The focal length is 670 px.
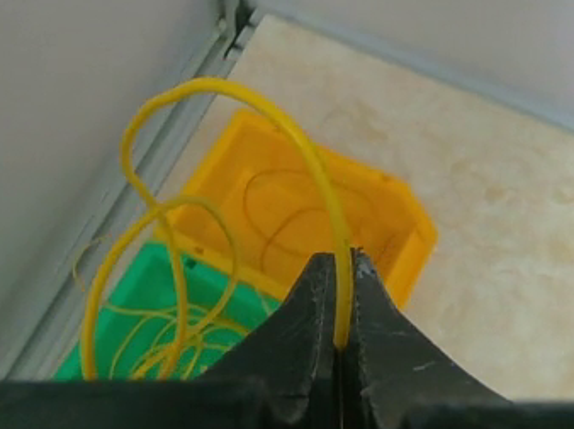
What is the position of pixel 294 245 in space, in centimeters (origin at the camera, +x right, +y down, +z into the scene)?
(0.7, 2.4, 54.1)

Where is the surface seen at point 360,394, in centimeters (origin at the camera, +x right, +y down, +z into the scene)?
(0.8, 2.0, 7.4)

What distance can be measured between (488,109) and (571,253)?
153mm

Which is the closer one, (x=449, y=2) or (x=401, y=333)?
(x=401, y=333)

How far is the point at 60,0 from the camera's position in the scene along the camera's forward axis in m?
0.425

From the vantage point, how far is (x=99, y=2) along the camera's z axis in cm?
46.9

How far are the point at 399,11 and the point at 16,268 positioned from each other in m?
0.385

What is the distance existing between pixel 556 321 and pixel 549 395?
0.540 meters

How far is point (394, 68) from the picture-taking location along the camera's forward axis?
619 mm

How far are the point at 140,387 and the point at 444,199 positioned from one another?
551mm

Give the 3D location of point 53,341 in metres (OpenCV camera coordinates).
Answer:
(-0.181, 0.099, 0.535)

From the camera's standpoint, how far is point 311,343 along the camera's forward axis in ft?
0.308

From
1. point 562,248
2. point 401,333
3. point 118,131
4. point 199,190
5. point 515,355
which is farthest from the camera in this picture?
point 118,131

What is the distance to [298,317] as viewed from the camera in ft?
0.341

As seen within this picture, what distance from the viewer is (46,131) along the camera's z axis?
1.587ft

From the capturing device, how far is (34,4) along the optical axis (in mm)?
402

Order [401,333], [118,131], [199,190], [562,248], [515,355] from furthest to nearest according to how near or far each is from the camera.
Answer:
[118,131]
[562,248]
[515,355]
[199,190]
[401,333]

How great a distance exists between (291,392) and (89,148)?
1.671 feet

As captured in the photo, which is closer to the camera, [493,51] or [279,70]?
[493,51]

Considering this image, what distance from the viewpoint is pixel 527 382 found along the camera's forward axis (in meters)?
0.507

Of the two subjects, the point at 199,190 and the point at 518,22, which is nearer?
the point at 199,190

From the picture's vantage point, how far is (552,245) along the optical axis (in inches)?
21.78

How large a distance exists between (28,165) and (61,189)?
63mm
